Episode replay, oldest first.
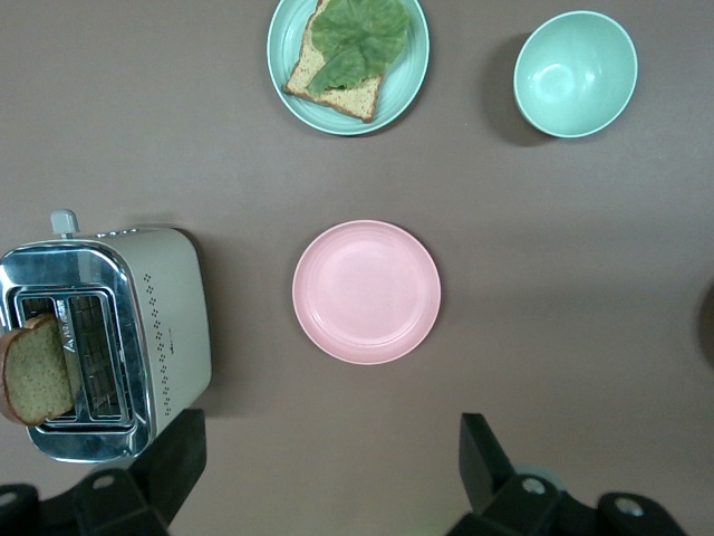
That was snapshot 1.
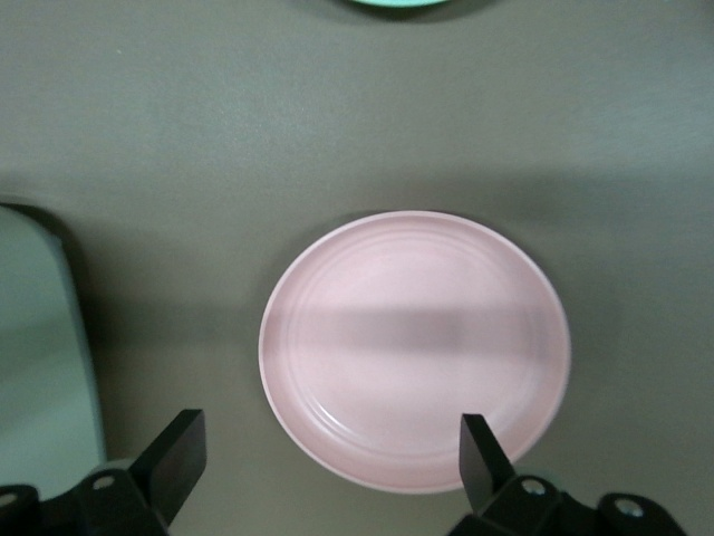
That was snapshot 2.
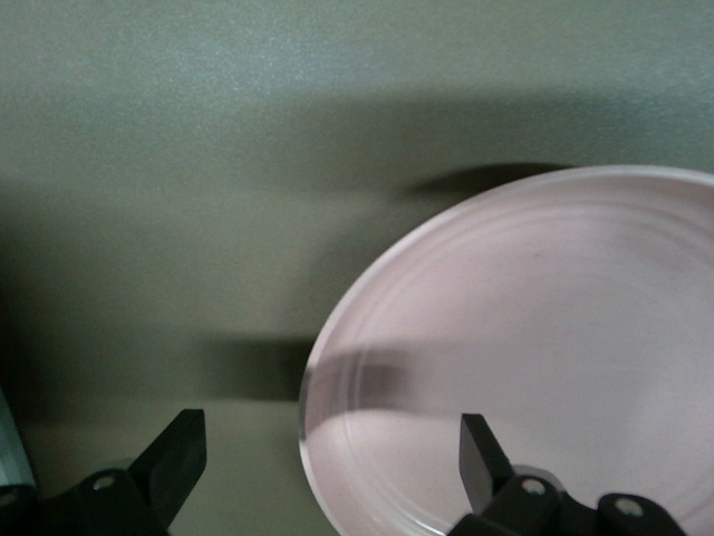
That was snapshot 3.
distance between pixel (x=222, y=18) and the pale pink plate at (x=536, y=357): 163 millimetres
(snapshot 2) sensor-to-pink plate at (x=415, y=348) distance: 299 millimetres
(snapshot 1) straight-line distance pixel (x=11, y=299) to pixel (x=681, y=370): 818 millimetres
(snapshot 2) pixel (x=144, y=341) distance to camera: 313 millimetres
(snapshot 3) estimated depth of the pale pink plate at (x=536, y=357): 169 millimetres
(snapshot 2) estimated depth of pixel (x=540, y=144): 260 millimetres
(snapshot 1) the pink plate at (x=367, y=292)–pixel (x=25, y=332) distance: 386 millimetres
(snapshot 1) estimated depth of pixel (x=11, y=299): 440 millimetres
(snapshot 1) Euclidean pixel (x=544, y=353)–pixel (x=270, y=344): 387 millimetres
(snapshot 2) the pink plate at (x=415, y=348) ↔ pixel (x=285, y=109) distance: 178 millimetres
